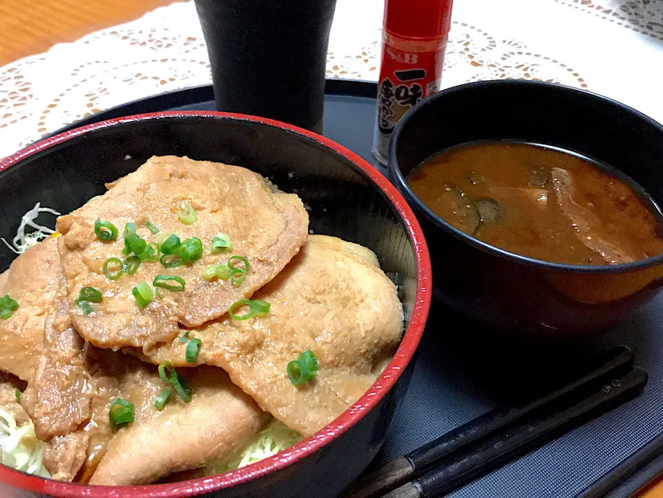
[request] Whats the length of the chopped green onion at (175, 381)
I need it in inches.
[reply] close to 0.6 in
